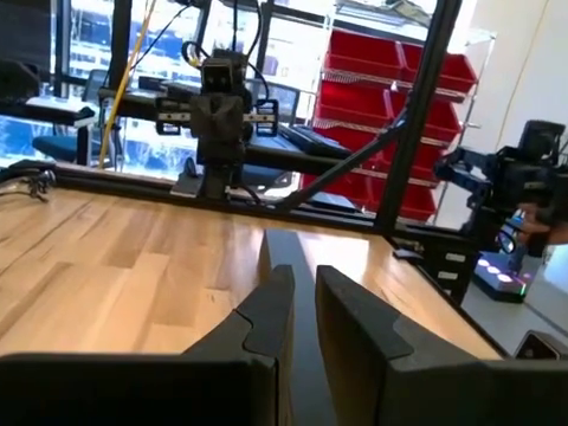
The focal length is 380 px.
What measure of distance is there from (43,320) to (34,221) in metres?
0.220

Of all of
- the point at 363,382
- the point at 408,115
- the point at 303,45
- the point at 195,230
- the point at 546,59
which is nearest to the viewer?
the point at 363,382

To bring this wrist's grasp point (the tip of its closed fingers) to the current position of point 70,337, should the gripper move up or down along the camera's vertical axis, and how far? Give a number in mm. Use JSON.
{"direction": "down", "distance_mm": 83}

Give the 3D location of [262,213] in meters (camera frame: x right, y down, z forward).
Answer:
(-0.041, 0.001, 0.704)

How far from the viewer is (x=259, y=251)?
0.525 metres

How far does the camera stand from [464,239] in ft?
2.427

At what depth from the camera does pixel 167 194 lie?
67.8 cm

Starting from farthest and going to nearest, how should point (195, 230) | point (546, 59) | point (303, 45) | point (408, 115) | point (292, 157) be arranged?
point (303, 45)
point (546, 59)
point (292, 157)
point (408, 115)
point (195, 230)

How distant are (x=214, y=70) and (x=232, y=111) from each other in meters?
0.071

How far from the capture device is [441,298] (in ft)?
1.734

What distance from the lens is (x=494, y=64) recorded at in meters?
2.141

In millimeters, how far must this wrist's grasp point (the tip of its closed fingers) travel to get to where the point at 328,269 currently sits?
13

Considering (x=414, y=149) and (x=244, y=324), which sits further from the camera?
(x=414, y=149)

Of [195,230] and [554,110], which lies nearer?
[195,230]

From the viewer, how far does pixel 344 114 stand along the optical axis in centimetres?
196.5

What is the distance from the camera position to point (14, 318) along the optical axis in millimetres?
312

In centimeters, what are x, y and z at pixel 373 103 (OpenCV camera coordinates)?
(46.1, -56.6, 200.0)

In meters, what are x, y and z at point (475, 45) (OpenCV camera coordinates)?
(1.046, -0.918, 2.127)

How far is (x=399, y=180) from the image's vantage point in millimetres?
725

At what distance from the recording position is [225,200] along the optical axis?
2.299 ft

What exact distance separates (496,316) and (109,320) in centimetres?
173.5

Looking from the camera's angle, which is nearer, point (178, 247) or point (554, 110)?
point (178, 247)

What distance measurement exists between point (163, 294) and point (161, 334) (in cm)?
6.6

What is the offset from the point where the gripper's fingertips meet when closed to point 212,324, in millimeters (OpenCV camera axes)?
(-76, 89, 259)

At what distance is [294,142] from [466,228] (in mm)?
527

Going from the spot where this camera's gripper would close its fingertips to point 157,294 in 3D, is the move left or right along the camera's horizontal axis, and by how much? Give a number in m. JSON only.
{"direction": "left", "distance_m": 0.138}

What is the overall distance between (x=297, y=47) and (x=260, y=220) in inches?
88.28
